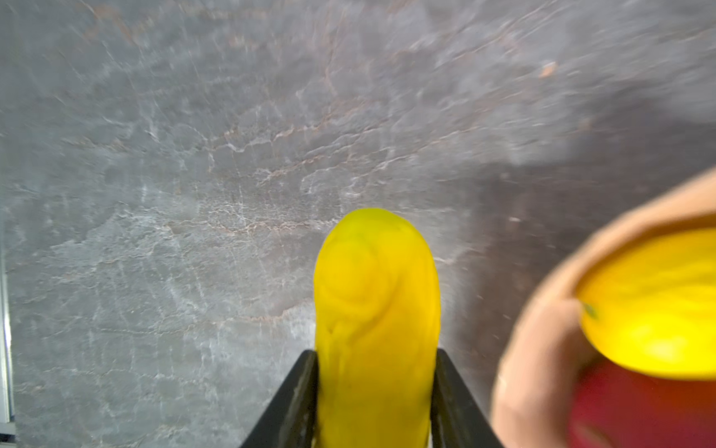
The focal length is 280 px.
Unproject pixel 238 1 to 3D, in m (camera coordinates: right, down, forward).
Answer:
(-0.080, -0.139, 0.183)

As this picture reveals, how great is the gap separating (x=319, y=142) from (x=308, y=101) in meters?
0.027

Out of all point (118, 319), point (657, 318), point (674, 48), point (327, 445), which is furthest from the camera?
point (118, 319)

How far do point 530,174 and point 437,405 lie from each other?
0.503 ft

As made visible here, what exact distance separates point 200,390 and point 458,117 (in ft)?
0.859

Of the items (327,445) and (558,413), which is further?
(558,413)

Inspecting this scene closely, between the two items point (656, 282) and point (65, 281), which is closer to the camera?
point (656, 282)

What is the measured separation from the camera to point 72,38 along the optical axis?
7.83 inches

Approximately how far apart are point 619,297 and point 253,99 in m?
0.229

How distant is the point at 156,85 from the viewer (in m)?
0.196

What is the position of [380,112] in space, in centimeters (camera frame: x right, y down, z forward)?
(1.6, -6.9, 18.2)

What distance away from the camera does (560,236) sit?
0.584 ft

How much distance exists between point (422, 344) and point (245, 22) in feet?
0.692

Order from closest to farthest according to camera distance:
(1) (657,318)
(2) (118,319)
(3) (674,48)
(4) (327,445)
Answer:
1. (4) (327,445)
2. (1) (657,318)
3. (3) (674,48)
4. (2) (118,319)

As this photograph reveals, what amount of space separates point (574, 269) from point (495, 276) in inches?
2.41

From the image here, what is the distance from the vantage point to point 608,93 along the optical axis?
164 mm

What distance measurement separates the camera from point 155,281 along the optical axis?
21.5cm

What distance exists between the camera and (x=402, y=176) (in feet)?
0.607

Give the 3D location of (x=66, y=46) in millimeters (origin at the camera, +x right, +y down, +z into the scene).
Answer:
(-205, -117, 200)

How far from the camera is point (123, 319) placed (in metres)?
0.221

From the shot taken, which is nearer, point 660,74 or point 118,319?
point 660,74

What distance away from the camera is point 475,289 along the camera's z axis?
0.188 m

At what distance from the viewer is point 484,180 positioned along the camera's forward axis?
0.179 meters
